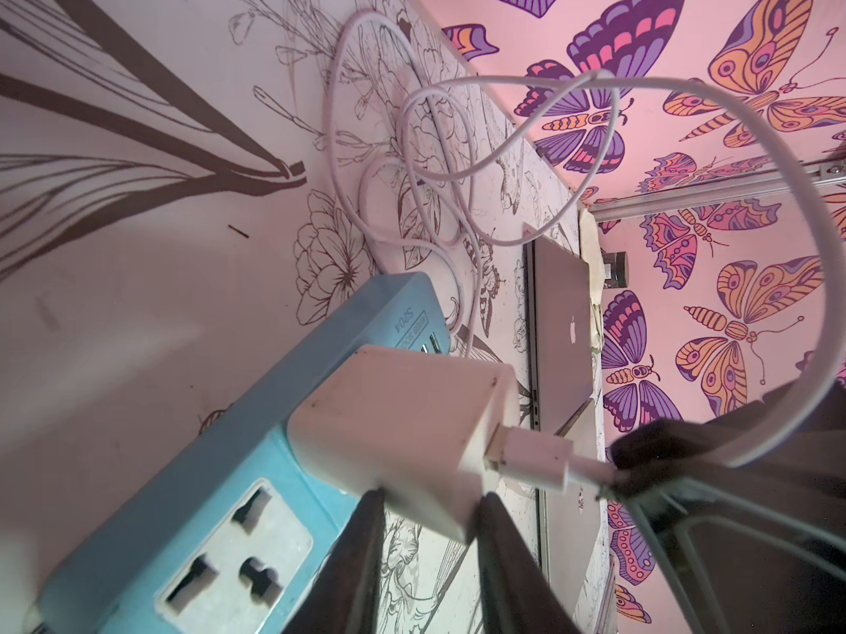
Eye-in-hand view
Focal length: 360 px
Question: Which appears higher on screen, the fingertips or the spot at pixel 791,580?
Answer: The fingertips.

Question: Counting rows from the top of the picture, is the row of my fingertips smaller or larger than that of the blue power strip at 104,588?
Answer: Smaller.

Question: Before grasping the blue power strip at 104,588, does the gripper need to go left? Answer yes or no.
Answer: Yes.

